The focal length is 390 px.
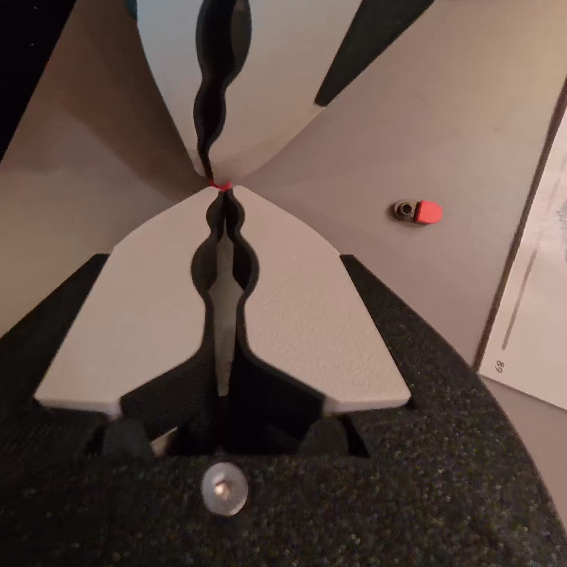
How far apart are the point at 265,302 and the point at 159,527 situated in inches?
1.73

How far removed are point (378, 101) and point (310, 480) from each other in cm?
13.9

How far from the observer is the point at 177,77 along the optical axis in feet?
0.343

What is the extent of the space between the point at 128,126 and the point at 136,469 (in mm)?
136

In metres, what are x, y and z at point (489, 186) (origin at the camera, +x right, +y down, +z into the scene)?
(0.075, -0.038, 0.153)

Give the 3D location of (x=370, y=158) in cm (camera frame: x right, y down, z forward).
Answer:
(3.3, -4.9, 15.1)

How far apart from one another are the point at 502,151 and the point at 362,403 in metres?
0.128

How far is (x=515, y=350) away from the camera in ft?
0.506

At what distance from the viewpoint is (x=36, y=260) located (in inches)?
5.81

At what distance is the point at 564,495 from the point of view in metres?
0.157

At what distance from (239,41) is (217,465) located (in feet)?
0.437

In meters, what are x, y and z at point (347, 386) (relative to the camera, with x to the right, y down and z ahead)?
(0.010, 0.016, 0.072)

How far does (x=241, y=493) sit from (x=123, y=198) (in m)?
0.125

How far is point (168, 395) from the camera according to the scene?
0.231 ft

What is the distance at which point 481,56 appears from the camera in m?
0.151

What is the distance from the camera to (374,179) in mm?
152

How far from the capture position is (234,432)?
15.3 centimetres

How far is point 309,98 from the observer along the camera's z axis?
9.5 centimetres
